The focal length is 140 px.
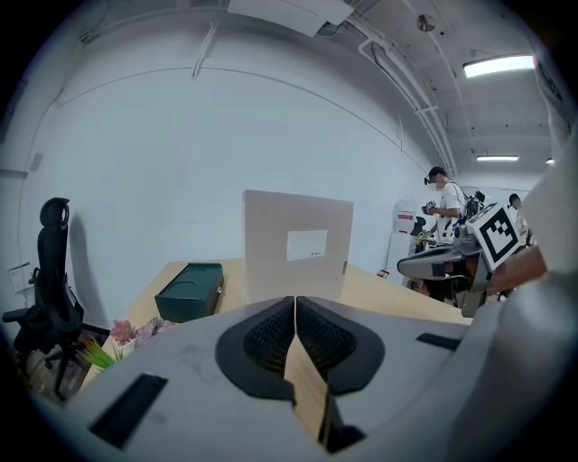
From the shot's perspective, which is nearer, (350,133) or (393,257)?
(350,133)

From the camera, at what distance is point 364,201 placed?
1232mm

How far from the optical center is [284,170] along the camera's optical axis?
34.23 inches

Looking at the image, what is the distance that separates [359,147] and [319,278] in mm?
1398

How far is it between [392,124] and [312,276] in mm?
2432

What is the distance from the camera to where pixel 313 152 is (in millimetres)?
941

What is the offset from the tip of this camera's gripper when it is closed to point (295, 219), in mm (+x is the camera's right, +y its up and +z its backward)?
(-1, 71, -120)

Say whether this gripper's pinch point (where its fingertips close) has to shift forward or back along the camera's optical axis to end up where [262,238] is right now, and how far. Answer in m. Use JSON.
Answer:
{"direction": "forward", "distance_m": 0.101}

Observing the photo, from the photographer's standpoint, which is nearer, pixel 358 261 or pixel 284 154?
pixel 284 154

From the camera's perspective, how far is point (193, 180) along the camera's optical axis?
2.142ft

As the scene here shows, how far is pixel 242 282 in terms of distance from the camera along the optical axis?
19.97 inches

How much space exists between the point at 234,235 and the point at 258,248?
65.7 cm

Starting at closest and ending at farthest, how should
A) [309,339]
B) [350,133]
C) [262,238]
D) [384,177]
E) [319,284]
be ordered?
[309,339]
[262,238]
[319,284]
[350,133]
[384,177]

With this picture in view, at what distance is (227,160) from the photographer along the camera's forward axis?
714mm

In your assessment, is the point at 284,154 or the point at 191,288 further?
the point at 284,154

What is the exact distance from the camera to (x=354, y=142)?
1.10m

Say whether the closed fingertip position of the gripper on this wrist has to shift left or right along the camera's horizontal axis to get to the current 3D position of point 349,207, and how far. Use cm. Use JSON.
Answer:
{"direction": "right", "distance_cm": 11.9}

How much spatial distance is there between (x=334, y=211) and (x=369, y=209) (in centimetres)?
125.2

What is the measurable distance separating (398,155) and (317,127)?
1450 millimetres

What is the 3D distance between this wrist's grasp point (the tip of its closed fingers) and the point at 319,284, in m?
0.19

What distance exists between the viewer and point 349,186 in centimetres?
112.8

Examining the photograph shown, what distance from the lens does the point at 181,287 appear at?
1.011ft

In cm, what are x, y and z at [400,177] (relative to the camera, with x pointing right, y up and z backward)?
(152.0, 74.2, -154.2)

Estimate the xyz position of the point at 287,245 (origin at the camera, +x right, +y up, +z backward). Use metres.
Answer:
(-0.007, -0.027, -0.232)

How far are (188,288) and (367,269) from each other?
158.5 cm

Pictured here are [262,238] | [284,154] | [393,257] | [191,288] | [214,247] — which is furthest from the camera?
[393,257]

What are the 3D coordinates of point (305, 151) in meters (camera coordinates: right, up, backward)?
(0.103, 0.580, -0.914)
